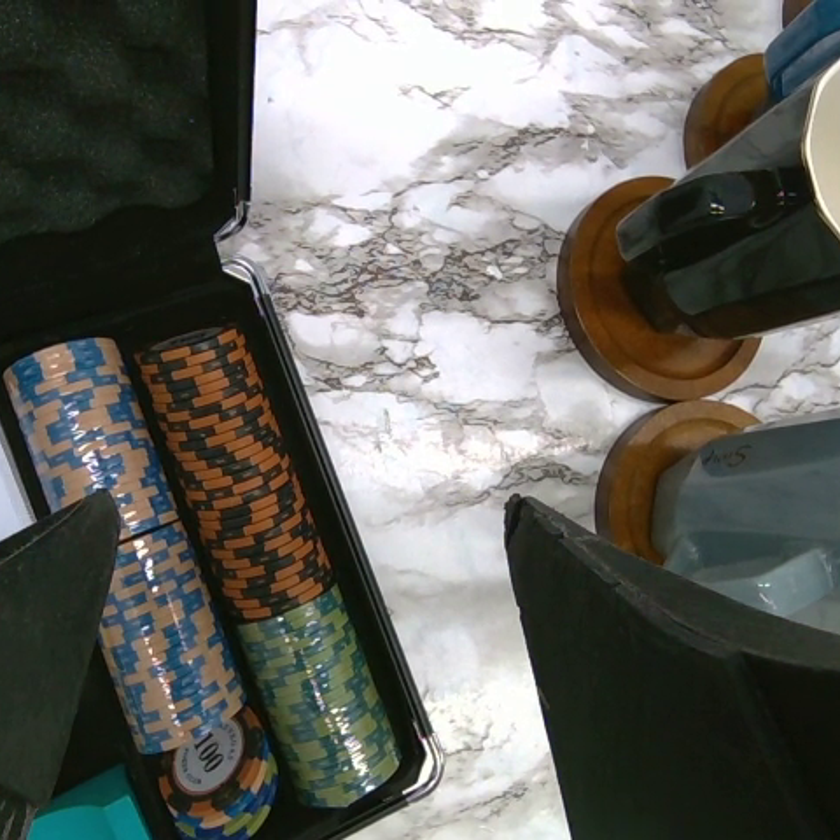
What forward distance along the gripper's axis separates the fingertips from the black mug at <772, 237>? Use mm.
116 millimeters
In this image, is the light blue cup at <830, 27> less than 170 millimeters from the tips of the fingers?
no
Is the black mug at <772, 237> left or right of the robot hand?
right
